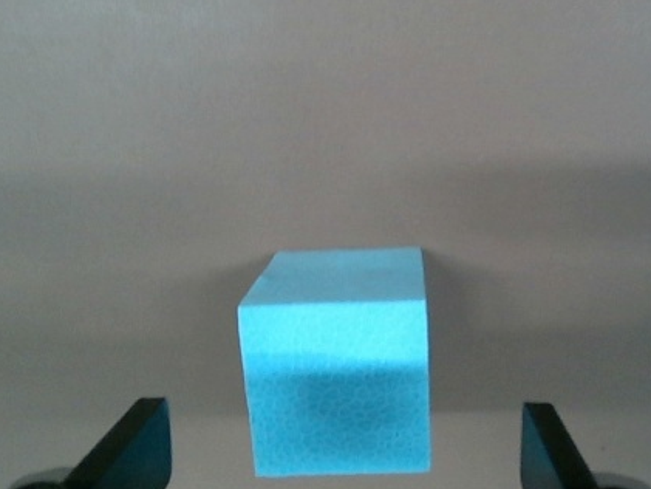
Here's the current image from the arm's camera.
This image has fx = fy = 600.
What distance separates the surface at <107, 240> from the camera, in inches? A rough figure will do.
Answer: Roughly 10 in from the viewpoint.
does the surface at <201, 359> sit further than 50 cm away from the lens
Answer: no
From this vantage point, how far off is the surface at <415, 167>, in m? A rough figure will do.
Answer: About 0.23 m from the camera.
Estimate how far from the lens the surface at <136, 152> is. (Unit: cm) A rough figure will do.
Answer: Maybe 25 cm.
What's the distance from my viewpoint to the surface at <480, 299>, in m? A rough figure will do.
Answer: 0.24 m from the camera.
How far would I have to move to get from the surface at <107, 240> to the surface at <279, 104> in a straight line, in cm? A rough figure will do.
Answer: 9 cm or so.
